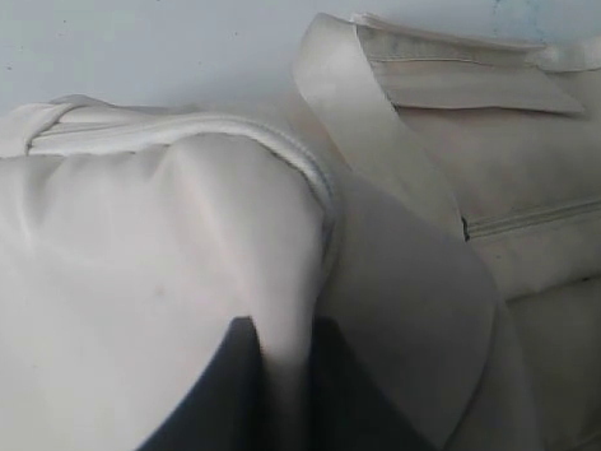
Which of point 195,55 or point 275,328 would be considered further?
point 195,55

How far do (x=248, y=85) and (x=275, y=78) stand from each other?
0.02 meters

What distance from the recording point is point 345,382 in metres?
0.09

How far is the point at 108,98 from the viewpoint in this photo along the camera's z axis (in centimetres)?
31.8

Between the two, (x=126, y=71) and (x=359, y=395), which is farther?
(x=126, y=71)

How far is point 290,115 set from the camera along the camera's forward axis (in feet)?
1.07

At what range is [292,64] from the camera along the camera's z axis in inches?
13.46

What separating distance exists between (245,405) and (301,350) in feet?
0.06

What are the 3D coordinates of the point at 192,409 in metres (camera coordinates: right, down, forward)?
(-0.014, 0.025, 0.085)

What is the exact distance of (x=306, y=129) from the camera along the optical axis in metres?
0.32

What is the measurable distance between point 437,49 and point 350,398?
0.29 m

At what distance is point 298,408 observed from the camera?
9.2 cm

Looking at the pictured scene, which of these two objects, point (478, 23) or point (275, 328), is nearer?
point (275, 328)

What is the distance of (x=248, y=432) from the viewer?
0.267 ft

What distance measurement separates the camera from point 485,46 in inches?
13.85

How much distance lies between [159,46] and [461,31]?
0.597 ft

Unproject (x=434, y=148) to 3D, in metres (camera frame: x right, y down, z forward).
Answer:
(0.065, -0.037, 0.305)

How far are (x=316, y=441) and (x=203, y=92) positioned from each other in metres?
0.28

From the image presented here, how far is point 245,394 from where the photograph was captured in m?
0.09

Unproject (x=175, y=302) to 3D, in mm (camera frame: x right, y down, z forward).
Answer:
(-28, 17, 140)

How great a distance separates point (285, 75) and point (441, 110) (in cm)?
8.7
